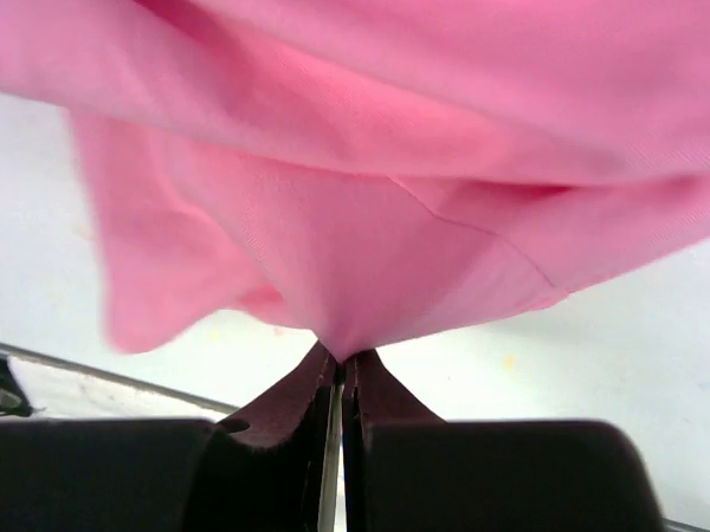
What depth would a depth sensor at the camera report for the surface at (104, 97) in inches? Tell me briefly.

5.8 in from the camera.

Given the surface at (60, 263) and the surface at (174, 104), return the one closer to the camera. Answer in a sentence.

The surface at (174, 104) is closer.

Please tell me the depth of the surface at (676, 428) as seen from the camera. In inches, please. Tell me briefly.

About 9.2 in from the camera.

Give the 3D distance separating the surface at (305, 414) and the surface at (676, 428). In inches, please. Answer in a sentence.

My estimate is 9.4 in.

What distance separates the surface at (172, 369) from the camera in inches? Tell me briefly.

11.0 in or so.

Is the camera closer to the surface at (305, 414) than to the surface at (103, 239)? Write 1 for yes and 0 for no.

1

